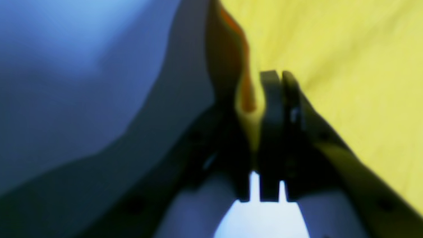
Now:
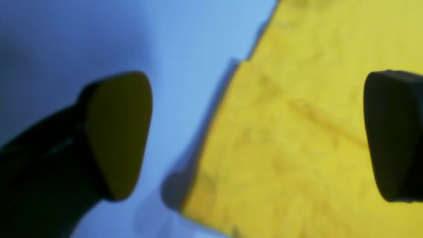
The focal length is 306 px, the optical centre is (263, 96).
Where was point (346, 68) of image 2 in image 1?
out of view
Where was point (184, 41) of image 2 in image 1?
out of view
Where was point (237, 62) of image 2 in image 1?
out of view
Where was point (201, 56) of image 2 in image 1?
out of view
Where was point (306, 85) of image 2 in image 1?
out of view
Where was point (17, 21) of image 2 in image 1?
out of view
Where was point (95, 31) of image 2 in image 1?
out of view
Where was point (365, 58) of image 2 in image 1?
out of view
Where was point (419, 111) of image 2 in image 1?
on the gripper
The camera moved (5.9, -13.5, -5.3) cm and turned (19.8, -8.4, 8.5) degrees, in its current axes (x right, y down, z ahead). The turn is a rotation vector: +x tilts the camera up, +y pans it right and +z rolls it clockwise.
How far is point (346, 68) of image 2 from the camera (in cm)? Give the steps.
In image 1: out of view, so can't triangulate
Estimated depth ≈ 29.5 cm
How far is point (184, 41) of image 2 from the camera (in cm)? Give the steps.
In image 1: out of view, so can't triangulate
Estimated depth ≈ 26.4 cm
